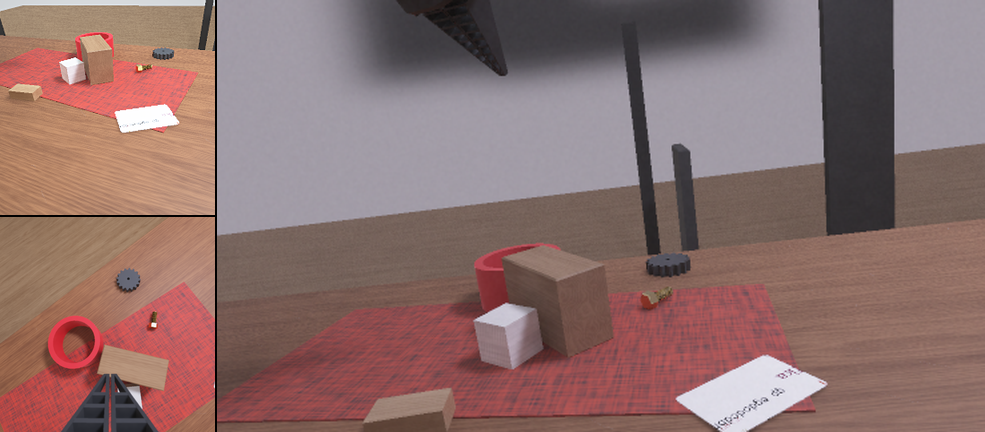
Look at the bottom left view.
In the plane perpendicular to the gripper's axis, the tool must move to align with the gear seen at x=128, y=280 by 3.7 centimetres to the right and 1.3 centimetres up.
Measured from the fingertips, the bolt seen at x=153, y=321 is 24.6 centimetres away.
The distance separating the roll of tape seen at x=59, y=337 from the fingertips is 24.6 centimetres.
